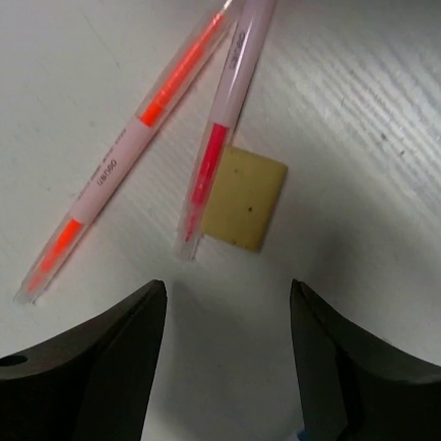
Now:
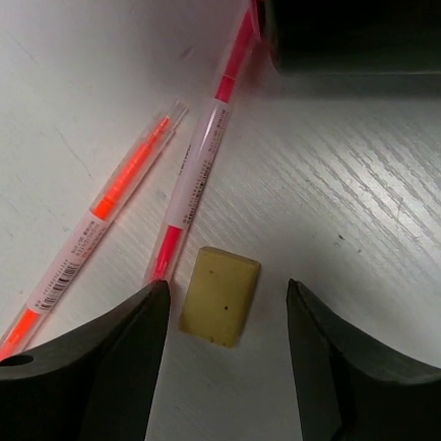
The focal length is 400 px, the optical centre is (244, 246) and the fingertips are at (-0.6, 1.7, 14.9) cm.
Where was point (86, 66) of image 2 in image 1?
out of view
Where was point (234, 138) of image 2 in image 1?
[280, 27]
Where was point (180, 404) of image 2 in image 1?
[203, 307]
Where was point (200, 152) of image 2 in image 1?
[245, 48]
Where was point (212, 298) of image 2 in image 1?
[237, 198]
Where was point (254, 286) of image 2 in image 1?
[280, 188]
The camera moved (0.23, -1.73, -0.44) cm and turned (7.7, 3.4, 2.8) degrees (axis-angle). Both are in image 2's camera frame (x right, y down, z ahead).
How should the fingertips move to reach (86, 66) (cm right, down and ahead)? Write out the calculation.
Same point in image 1: out of view, so can't triangulate
Estimated depth ≈ 15.5 cm
Right of the camera = (x − centre x) × depth / focal length = (86 − 244) × 15.5 / 400 = -6.1 cm
Down from the camera = (y − centre y) × depth / focal length = (66 − 246) × 15.5 / 400 = -7.0 cm
From the fingertips = (right, down, depth) − fingertips = (-6.1, -7.0, 15.5) − (-0.6, 1.7, 14.9) = (-5.5, -8.7, 0.6) cm
Between the fingers? no
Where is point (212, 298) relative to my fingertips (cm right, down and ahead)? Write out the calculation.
Same point in image 1: (237, 198)
Lens distortion: small
Without the rotation = (237, 198) rotated by (-7.7, -3.4, -2.8) degrees = (212, 253)
Shift in y = 253 − 298 = -45 px
Pixels from centre = 253 − 246 = 7 px
Depth = (focal length × move down − pixels from centre × move ahead) / shift = (400 × (-1.73) − 7 × (-0.44)) / (-45) = (-692 − (-3.08)) / (-45) = -688.92 / (-45) = 15.3 cm
Right of the camera = (x − centre x) × depth / focal length = (212 − 244) × 15.3 / 400 = -1.2 cm
Down from the camera = (y − centre y) × depth / focal length = (298 − 246) × 15.3 / 400 = 2.0 cm
From the fingertips = (right, down, depth) − fingertips = (-1.2, 2.0, 15.3) − (-0.6, 1.7, 14.9) = (-0.6, 0.3, 0.4) cm
Between the fingers? yes
